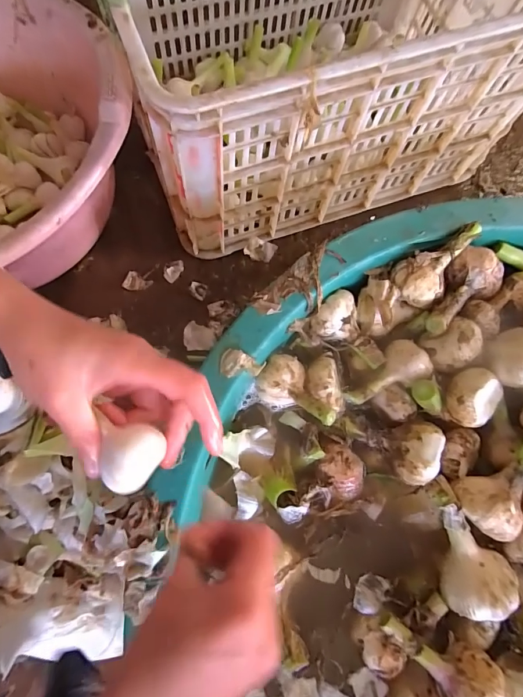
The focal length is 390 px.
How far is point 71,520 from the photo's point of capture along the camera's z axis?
1.362 feet

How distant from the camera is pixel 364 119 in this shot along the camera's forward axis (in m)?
0.440

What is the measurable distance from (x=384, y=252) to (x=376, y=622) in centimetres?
34.1

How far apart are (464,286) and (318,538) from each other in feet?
0.931

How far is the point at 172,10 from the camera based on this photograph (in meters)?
0.573

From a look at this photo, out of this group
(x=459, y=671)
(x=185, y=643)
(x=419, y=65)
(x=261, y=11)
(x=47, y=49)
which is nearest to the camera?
(x=185, y=643)

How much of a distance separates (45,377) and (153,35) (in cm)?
64.6

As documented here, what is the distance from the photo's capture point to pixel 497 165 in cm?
70.9

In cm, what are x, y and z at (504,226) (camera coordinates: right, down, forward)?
(25.2, -13.0, 41.8)

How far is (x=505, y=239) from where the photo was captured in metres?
0.427

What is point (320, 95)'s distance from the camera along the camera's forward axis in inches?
15.08

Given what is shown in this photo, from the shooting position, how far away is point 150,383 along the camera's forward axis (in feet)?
0.756

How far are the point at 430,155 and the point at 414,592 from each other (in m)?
0.546

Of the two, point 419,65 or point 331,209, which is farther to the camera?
point 331,209

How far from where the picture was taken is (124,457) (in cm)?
22.2

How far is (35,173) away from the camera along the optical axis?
0.563m

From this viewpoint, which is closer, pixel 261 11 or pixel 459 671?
pixel 459 671

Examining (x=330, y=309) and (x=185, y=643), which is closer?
(x=185, y=643)

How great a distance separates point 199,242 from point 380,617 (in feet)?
1.630

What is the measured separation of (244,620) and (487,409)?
28.7cm

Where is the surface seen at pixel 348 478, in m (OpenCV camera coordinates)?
(0.080, 0.121, 0.373)

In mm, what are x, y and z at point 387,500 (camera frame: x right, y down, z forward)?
(119, 145, 385)

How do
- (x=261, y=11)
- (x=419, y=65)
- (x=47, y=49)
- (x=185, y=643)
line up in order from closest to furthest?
(x=185, y=643) < (x=419, y=65) < (x=47, y=49) < (x=261, y=11)
